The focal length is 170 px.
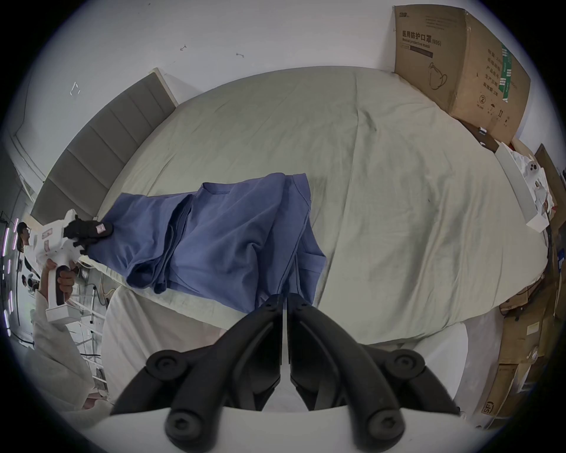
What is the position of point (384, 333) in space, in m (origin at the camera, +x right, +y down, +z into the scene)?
(0.114, 0.120, 0.140)

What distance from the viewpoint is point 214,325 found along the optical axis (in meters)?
0.181

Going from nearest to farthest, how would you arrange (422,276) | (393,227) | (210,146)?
1. (422,276)
2. (393,227)
3. (210,146)

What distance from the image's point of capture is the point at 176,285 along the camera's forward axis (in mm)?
210

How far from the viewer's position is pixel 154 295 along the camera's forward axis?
21.3 centimetres

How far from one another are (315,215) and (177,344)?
373 millimetres

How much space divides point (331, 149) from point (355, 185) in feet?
0.303

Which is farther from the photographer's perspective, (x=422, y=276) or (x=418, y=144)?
(x=418, y=144)

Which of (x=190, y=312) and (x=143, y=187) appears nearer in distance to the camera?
(x=190, y=312)

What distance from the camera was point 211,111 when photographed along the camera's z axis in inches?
20.17

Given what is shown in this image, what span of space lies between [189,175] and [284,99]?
366 mm

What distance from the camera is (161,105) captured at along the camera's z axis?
72.3 centimetres

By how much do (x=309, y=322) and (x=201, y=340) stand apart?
38.2 cm

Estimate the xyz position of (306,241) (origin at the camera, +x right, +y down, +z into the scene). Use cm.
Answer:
(2.8, 1.8, 20.2)

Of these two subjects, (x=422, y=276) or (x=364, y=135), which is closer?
(x=422, y=276)

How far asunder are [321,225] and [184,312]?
0.230 m

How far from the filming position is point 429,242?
0.170 m

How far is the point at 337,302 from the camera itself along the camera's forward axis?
16.8cm

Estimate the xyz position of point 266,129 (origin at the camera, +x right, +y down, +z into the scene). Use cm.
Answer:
(-3.8, -22.8, 34.7)

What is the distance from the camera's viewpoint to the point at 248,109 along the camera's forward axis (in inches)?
17.02

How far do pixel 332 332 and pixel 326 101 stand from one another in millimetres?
520

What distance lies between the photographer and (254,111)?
414 mm

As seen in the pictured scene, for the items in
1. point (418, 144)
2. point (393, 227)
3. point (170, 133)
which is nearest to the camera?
point (393, 227)
